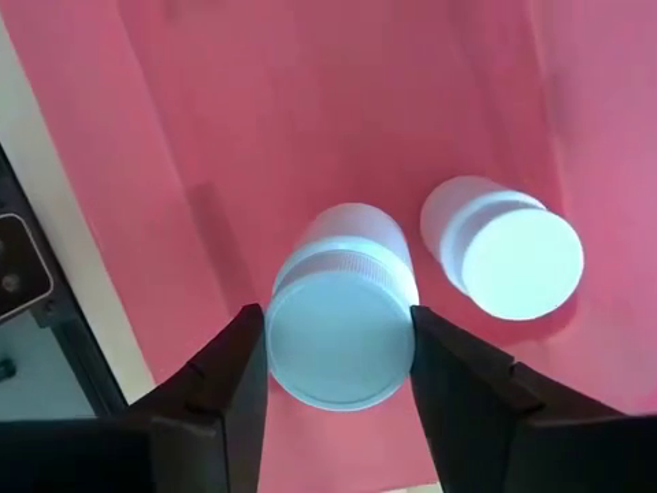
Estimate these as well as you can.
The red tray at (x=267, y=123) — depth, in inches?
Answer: 7.9 inches.
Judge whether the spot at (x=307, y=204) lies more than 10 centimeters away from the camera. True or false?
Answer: True.
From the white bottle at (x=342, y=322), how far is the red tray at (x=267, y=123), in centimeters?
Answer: 13.0 centimeters.
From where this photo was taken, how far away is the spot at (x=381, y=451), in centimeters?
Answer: 24.1 centimeters.
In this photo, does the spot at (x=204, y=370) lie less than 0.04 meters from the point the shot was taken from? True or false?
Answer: False.
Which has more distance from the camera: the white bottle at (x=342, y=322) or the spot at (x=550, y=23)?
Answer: The spot at (x=550, y=23).
